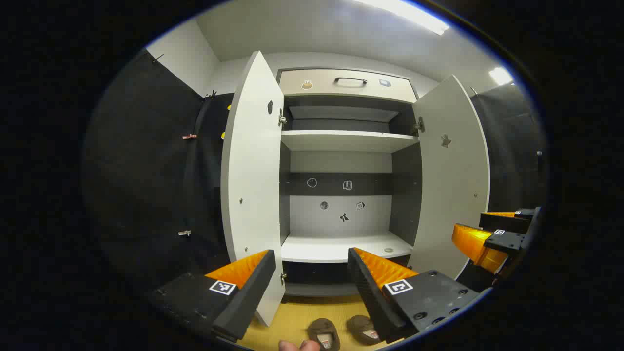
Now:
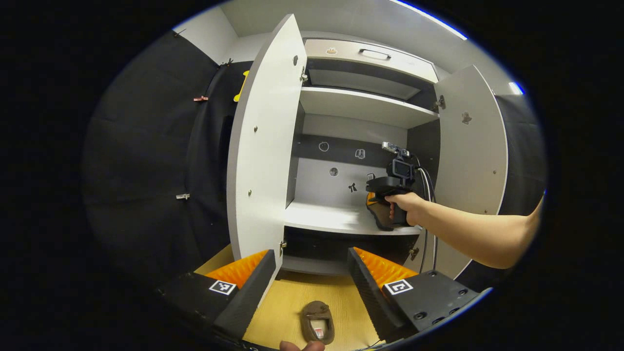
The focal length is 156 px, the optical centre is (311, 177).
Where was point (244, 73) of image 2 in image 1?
[228, 107]
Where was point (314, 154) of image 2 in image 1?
[304, 191]
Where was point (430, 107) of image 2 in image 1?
[409, 130]
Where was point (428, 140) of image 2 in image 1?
[411, 164]
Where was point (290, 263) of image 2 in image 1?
[294, 289]
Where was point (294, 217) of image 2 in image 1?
[290, 252]
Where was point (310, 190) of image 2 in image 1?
[303, 225]
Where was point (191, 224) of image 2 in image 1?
[196, 258]
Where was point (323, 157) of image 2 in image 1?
[313, 193]
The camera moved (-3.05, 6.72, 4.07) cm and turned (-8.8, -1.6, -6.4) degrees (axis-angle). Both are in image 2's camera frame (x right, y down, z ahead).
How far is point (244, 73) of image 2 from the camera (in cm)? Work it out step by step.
Same point in image 1: (228, 107)
Lens distortion: too large to triangulate
Depth by eye ~ 80.7 cm
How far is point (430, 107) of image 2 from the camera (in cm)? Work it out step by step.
Same point in image 1: (409, 130)
Lens distortion: too large to triangulate
Depth by eye ~ 39.9 cm
